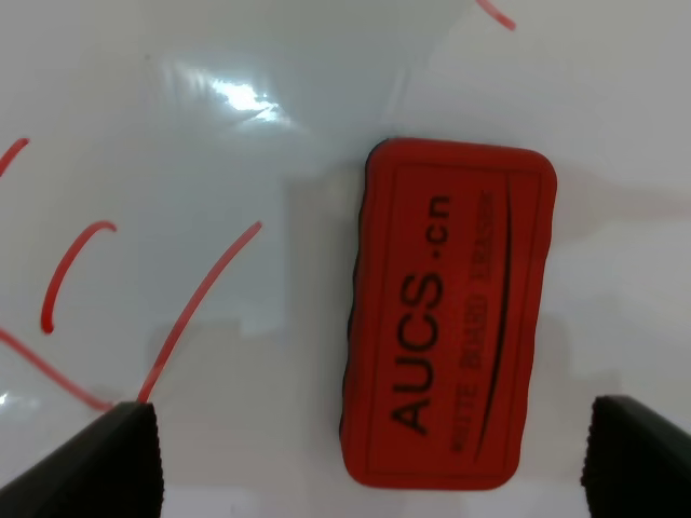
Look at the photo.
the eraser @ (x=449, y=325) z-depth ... 8 inches.
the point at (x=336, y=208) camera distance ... 8 inches.
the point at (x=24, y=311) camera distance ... 8 inches.
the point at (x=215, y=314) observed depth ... 8 inches.
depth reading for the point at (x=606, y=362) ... 9 inches.
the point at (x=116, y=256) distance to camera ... 8 inches.
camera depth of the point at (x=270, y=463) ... 9 inches.
